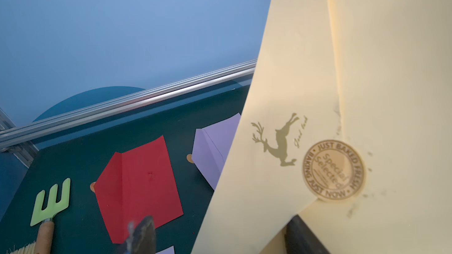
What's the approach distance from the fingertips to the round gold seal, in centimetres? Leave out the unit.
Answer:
1.4
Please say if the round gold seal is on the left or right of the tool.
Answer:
right
